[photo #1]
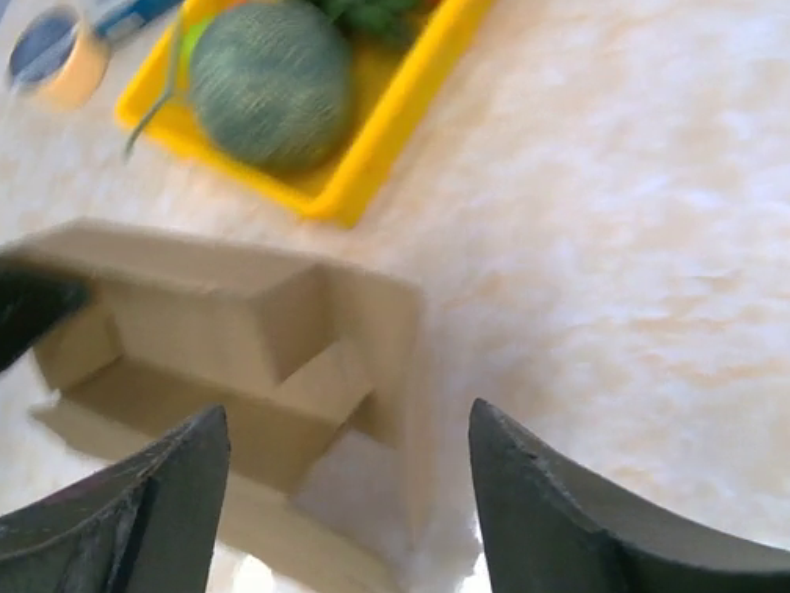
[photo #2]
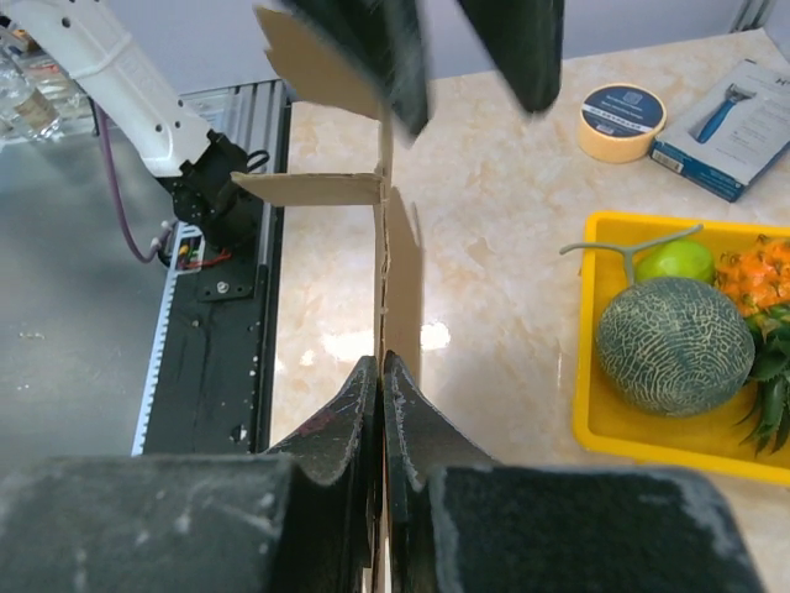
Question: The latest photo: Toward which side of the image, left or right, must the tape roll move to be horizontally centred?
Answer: Left

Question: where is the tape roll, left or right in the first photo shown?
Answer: Left

